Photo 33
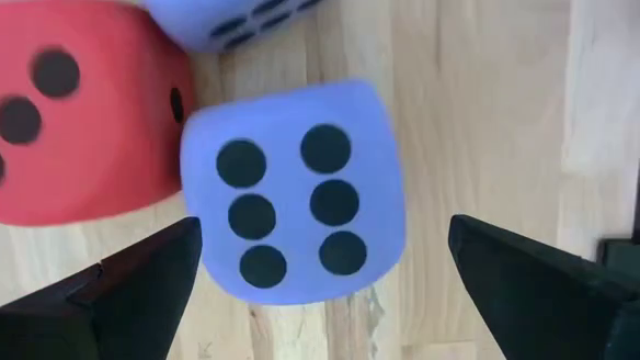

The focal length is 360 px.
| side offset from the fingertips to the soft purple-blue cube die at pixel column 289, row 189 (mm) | left: 11 |
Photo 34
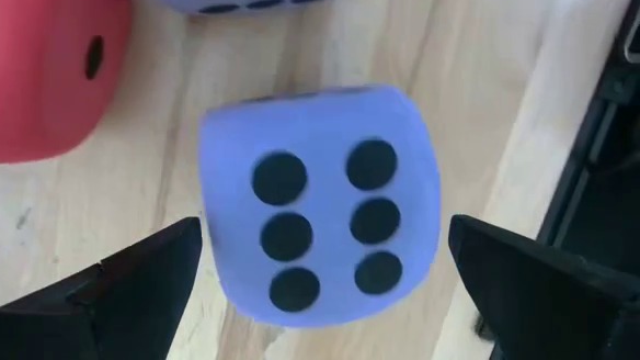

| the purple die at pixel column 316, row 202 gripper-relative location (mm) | left: 3, up: 12 and back: 6 |
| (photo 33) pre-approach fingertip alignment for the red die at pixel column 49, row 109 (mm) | left: 89 and up: 34 |
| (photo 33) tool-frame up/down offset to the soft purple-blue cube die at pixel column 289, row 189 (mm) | up: 5 |
